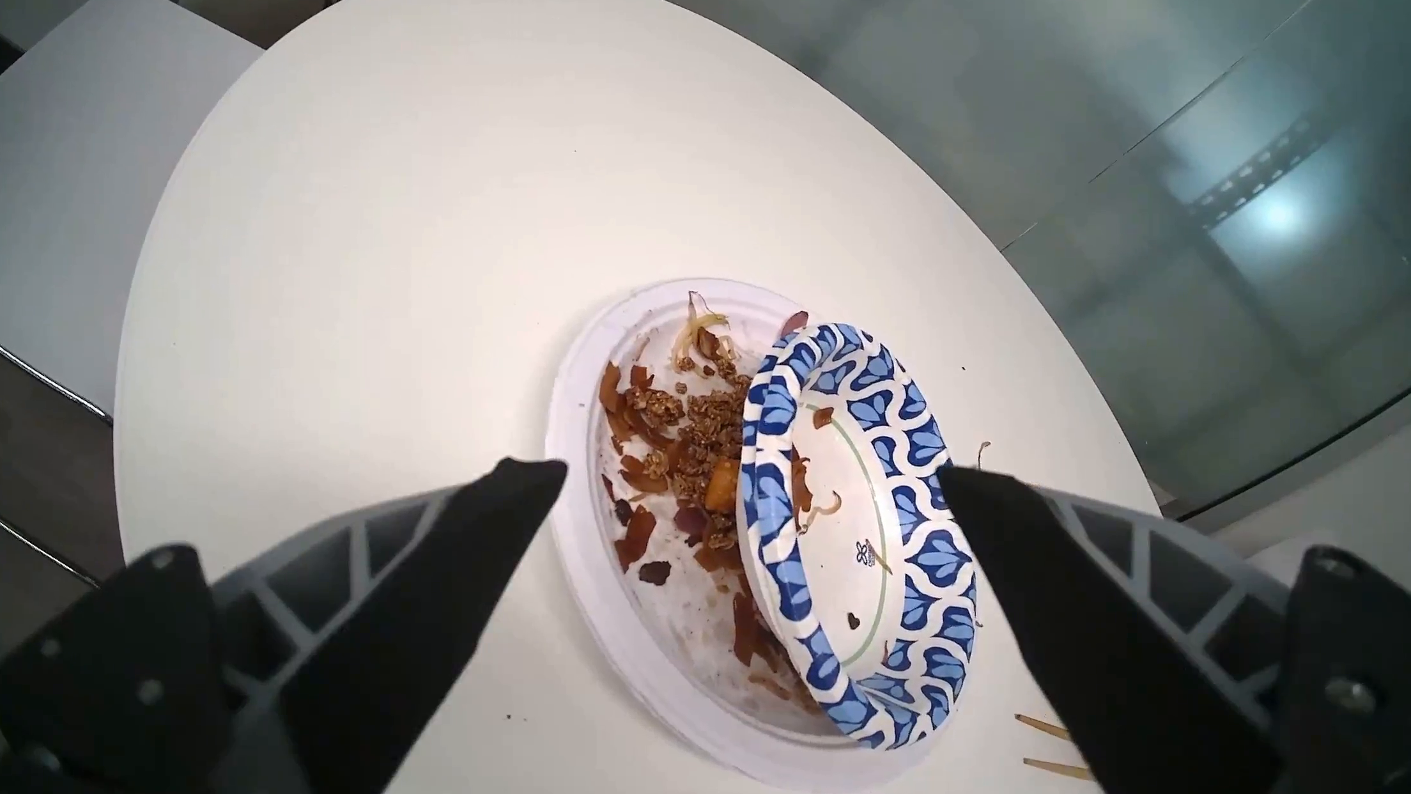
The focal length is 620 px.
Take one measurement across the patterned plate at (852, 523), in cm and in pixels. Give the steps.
Physical size: about 16.8 cm
Edges: (800, 326), (903, 745)
Apparent size = sqrt((903 - 800)^2 + (745 - 326)^2) = 431 px
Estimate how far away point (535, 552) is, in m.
0.227
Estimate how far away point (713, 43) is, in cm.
63.7
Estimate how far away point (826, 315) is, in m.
0.458
